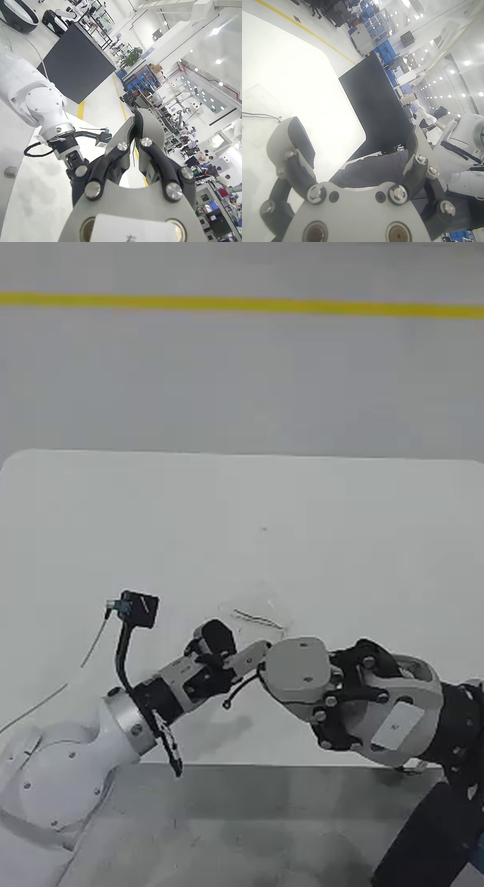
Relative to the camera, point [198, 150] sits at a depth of 4.68 metres.
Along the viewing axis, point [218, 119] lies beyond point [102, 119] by 2.38 metres.
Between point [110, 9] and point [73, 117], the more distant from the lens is point [110, 9].
